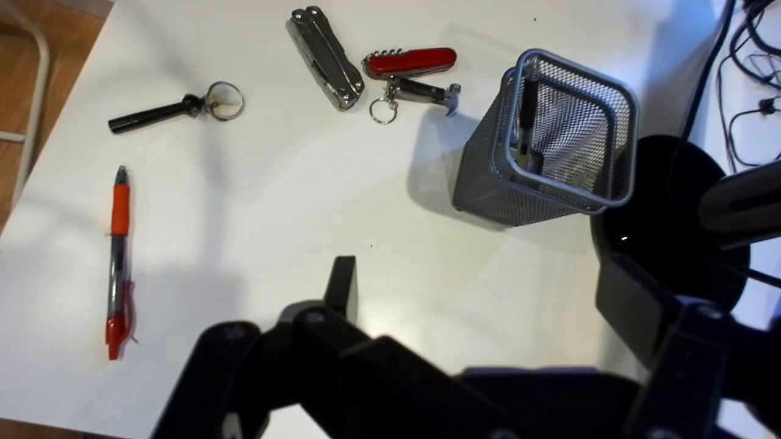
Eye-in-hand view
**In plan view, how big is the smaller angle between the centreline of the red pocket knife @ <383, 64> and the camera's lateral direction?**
16°.

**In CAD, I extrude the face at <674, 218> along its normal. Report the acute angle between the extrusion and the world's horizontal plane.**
83°.

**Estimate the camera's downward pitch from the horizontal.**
72°.

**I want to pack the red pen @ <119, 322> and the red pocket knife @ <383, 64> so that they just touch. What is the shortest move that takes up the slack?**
21.9 centimetres.

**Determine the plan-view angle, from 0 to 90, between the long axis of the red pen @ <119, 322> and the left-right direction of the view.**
84°.

